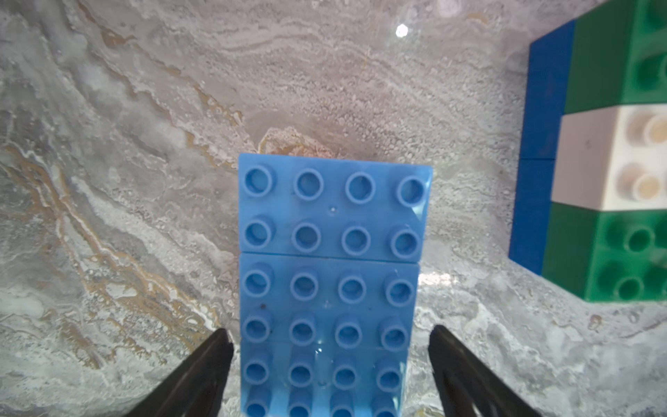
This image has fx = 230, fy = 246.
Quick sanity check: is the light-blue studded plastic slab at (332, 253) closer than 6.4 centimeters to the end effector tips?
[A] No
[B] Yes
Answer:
B
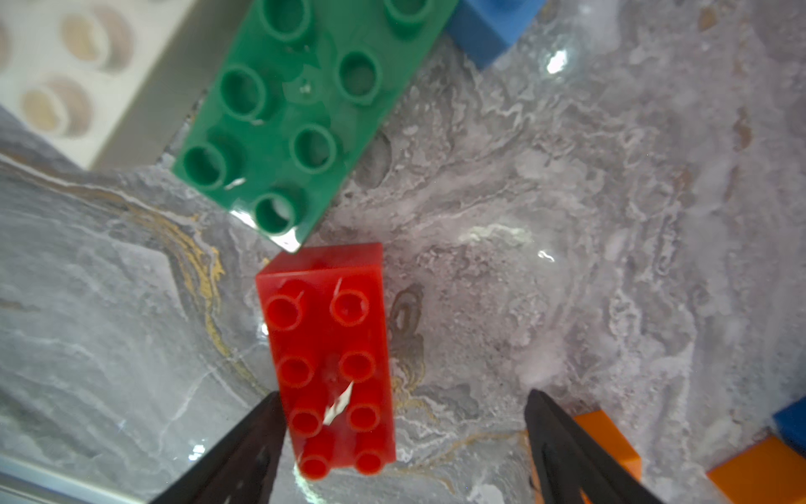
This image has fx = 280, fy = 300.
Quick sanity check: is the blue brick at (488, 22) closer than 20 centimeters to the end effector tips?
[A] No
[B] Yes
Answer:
B
